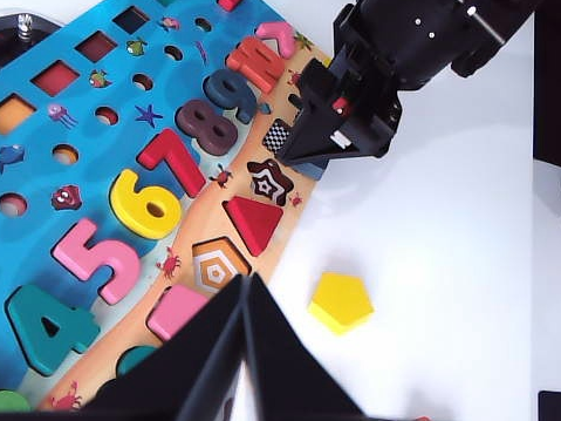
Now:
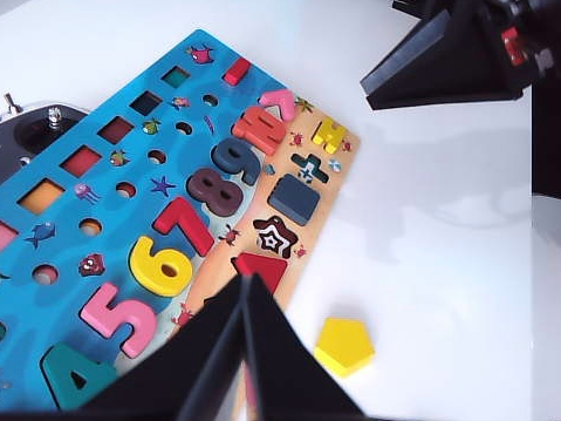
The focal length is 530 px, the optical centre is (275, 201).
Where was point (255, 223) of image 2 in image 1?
[249, 165]
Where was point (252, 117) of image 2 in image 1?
[248, 49]
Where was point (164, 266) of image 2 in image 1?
[150, 205]
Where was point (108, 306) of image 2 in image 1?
[85, 245]
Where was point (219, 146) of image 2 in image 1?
[212, 76]
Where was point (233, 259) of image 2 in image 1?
[225, 203]
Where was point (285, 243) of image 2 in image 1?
[279, 189]
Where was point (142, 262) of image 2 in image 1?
[125, 198]
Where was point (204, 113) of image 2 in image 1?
[196, 38]
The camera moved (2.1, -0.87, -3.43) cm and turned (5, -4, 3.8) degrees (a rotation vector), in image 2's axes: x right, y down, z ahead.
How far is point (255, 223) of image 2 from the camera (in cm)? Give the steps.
Same point in image 1: (249, 165)
Lens distortion: small
Without the rotation = (249, 165) rotated by (-5, 4, -3.8) degrees = (285, 212)
Shift in x = 285 - 255 = 30 px
Pixels from centre = 285 - 275 = 10 px
Depth = (focal length * move right - pixels from centre * move ahead) / shift = (530 * 2.1 - 10 * (-3.43)) / 30 = (1113 - (-34.3)) / 30 = 1147.3 / 30 = 38.2 cm
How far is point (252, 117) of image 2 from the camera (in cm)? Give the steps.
Same point in image 1: (248, 49)
Lens distortion: small
Without the rotation = (248, 49) rotated by (-5, 4, -3.8) degrees = (277, 99)
Shift in x = 277 - 252 = 25 px
Pixels from centre = 277 - 275 = 2 px
Depth = (focal length * move right - pixels from centre * move ahead) / shift = (530 * 2.1 - 2 * (-3.43)) / 25 = (1113 - (-6.86)) / 25 = 1119.86 / 25 = 44.8 cm
